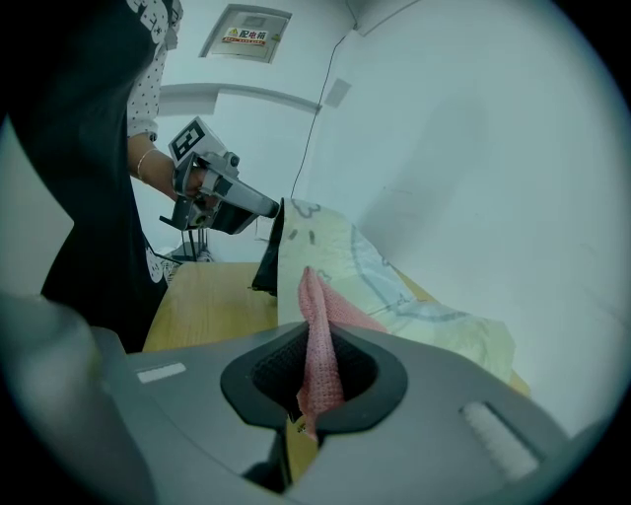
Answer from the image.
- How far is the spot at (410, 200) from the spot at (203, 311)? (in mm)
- 588 mm
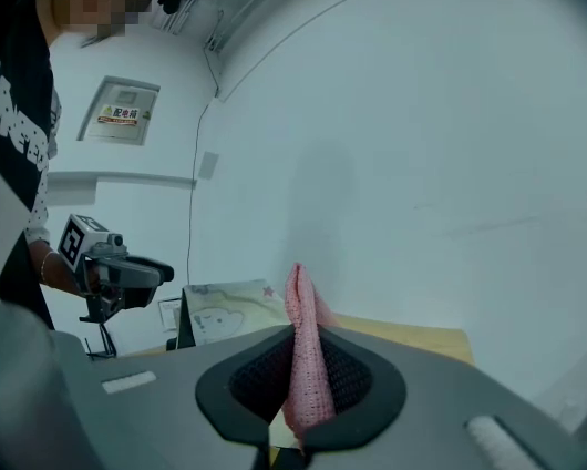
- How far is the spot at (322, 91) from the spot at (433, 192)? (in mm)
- 530 mm
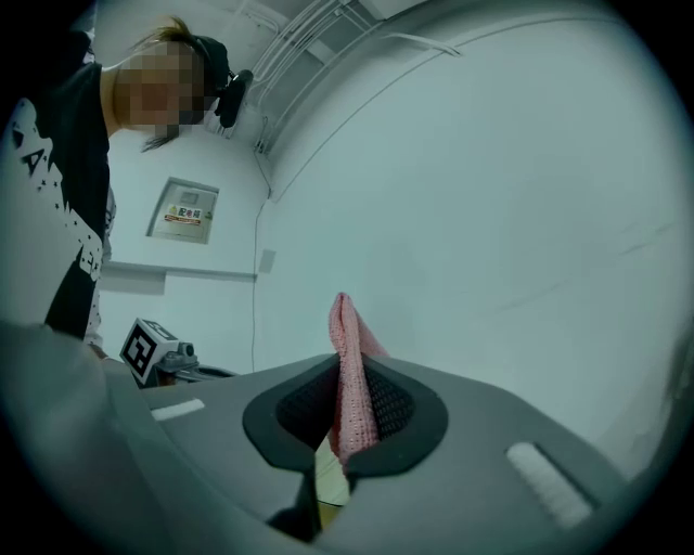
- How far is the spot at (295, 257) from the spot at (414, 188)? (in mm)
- 759 mm
